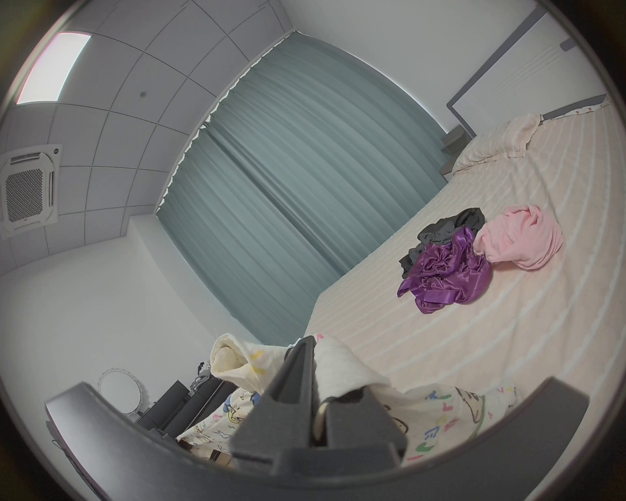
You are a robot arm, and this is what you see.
(1) Which one is closer up, point (309, 102) or point (172, 235)?
Solution: Point (309, 102).
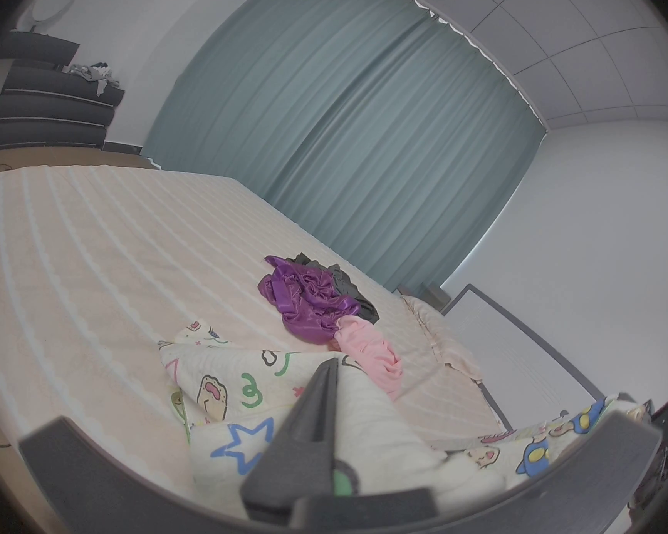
(2) Which one is closer up, point (421, 284) or point (450, 212)?
Solution: Point (450, 212).
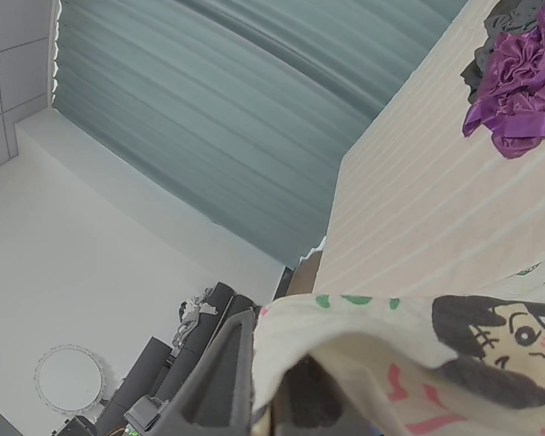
(3) Which one is closer up, point (161, 245) or point (142, 72)?
Solution: Point (142, 72).
